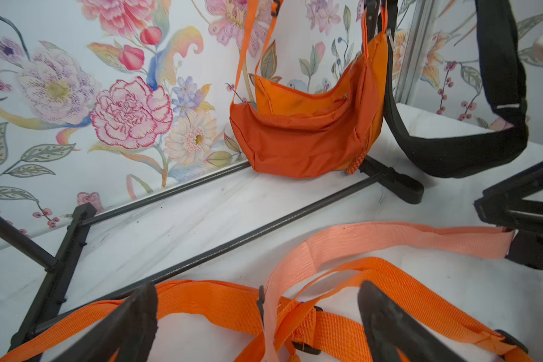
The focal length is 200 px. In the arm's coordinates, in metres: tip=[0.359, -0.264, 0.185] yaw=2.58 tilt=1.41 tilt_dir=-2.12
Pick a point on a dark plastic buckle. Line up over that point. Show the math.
Dark plastic buckle: pixel (302, 347)
Going straight down, the gripper lands: below the image
Gap right in the image ≈ 0.024 m
Gap up in the image ≈ 0.021 m
Image right, in the arm's axes = (cos(yaw), sin(yaw)) = (cos(2.58), sin(2.58)) = (-0.846, 0.533)
Image up, in the arm's axes = (-sin(yaw), cos(yaw)) = (-0.533, -0.846)
Move = gap right * image right + gap up * image up = 0.024 * (-0.846, 0.533) + 0.021 * (-0.533, -0.846) = (-0.031, -0.005) m
Goal = tip + move = (0.359, -0.264) + (-0.031, -0.005) = (0.328, -0.269) m
Length of the move = sqrt((-0.031)^2 + (-0.005)^2) = 0.031 m
Lined up to begin with (within 0.02 m)? 0.031 >= 0.02, so no
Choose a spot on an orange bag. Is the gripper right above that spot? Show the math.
Orange bag: pixel (305, 136)
Going straight down, the gripper lands: below the image
Gap right in the image ≈ 0.079 m
Gap up in the image ≈ 0.306 m
Image right, in the arm's axes = (cos(yaw), sin(yaw)) = (cos(2.58), sin(2.58)) = (-0.846, 0.533)
Image up, in the arm's axes = (-sin(yaw), cos(yaw)) = (-0.533, -0.846)
Move = gap right * image right + gap up * image up = 0.079 * (-0.846, 0.533) + 0.306 * (-0.533, -0.846) = (-0.230, -0.217) m
Goal = tip + move = (0.359, -0.264) + (-0.230, -0.217) = (0.129, -0.481) m
Length of the move = sqrt((-0.230)^2 + (-0.217)^2) = 0.316 m
Lined up (within 0.02 m)? 0.316 >= 0.02, so no
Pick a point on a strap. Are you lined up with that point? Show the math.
Strap: pixel (459, 156)
Going straight down, the gripper lands: below the image
Gap right in the image ≈ 0.259 m
Gap up in the image ≈ 0.185 m
Image right, in the arm's axes = (cos(yaw), sin(yaw)) = (cos(2.58), sin(2.58)) = (-0.846, 0.533)
Image up, in the arm's axes = (-sin(yaw), cos(yaw)) = (-0.533, -0.846)
Move = gap right * image right + gap up * image up = 0.259 * (-0.846, 0.533) + 0.185 * (-0.533, -0.846) = (-0.318, -0.018) m
Goal = tip + move = (0.359, -0.264) + (-0.318, -0.018) = (0.041, -0.282) m
Length of the move = sqrt((-0.318)^2 + (-0.018)^2) = 0.319 m
Lined up (within 0.02 m)? 0.319 >= 0.02, so no
